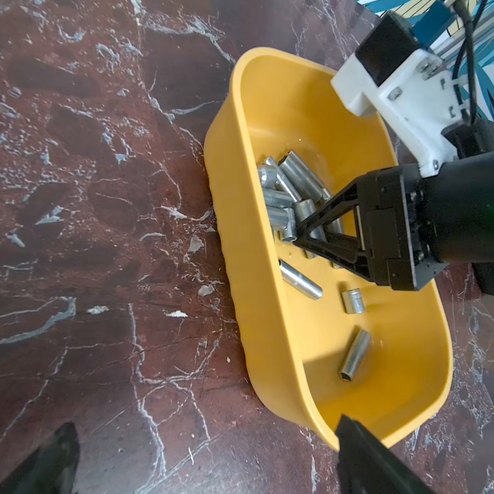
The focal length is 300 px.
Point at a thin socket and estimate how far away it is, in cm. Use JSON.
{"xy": [360, 346], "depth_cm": 26.0}
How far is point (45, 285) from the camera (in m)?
0.164
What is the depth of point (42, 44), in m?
0.195
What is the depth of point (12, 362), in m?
0.149
